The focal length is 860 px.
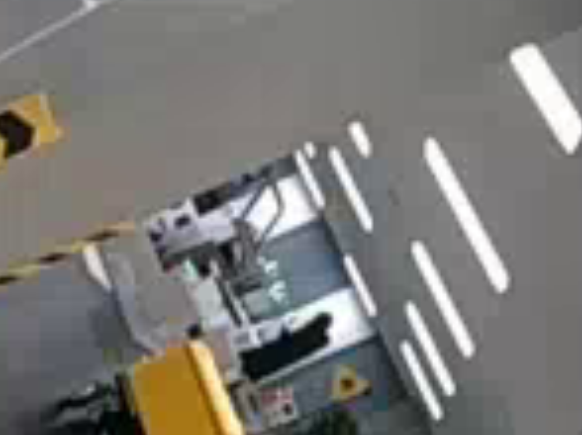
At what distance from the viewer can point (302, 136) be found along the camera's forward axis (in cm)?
281.4

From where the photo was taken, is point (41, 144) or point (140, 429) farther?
point (140, 429)

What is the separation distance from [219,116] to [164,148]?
186mm

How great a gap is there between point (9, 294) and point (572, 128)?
2709 mm

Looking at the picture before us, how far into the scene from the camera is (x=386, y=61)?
102.92 inches

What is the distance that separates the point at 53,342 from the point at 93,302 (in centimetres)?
134.2

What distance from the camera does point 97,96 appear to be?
85.38 inches

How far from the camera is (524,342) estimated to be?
21.549 ft

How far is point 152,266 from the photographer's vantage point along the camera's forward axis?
24.215 feet

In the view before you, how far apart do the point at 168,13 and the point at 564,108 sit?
7.908 ft

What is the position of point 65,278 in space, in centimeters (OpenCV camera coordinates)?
(-141.7, 38.5, 523.5)

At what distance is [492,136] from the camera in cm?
533.1

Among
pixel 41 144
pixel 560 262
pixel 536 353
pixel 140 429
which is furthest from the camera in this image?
pixel 536 353

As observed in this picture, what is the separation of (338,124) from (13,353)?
1.839 metres

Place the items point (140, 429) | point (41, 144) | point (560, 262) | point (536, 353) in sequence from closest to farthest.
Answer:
point (41, 144), point (140, 429), point (560, 262), point (536, 353)

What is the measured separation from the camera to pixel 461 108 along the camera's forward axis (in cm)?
569.3

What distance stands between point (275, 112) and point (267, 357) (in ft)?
23.891

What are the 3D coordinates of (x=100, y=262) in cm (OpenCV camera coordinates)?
(-152.3, 36.6, 670.9)

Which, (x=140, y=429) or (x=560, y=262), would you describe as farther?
(x=560, y=262)

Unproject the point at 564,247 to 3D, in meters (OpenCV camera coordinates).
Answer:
(1.466, 0.174, 4.876)

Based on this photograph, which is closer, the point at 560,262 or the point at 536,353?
the point at 560,262

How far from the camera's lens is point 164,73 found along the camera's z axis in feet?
7.192

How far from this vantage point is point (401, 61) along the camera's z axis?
2652 millimetres
